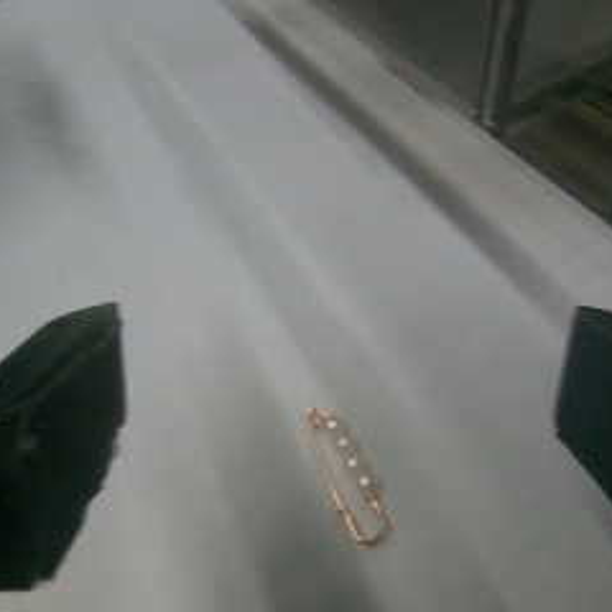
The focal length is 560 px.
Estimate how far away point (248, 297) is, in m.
0.182
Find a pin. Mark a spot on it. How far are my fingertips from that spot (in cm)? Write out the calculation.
Where the fingertips would meet: pixel (328, 337), depth ≈ 11.2 cm
Pin: pixel (320, 422), depth ≈ 15.3 cm
Forward = object depth - fingertip depth = 15.3 - 11.2 = 4.1 cm
Right of the fingertips ≈ 0.1 cm
Down from the fingertips ≈ 2.6 cm
Distance = √(forward² + right² + down²) = √(4.1² + 0.1² + 2.6²) = 4.9 cm
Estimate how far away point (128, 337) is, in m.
0.177
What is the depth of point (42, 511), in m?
0.065
